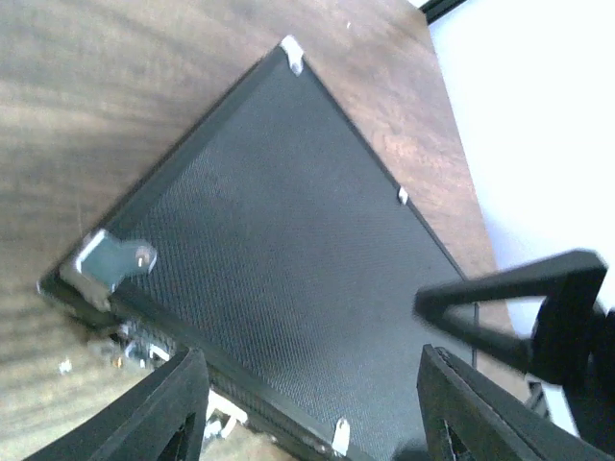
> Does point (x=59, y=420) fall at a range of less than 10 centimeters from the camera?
No.
